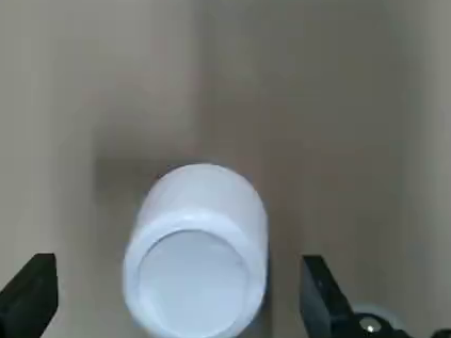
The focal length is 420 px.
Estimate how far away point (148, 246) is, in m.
0.16
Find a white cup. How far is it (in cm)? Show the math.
Pixel: (195, 263)
Edges: (125, 256), (267, 256)
Size in the image = 267 − 125 = 142 px
Actual size ≈ 5.6 cm
Distance from the camera = focal length × actual size / size in the image = 420 × 5.6 / 142 = 16.6 cm
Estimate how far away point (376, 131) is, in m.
0.24
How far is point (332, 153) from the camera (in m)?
0.24
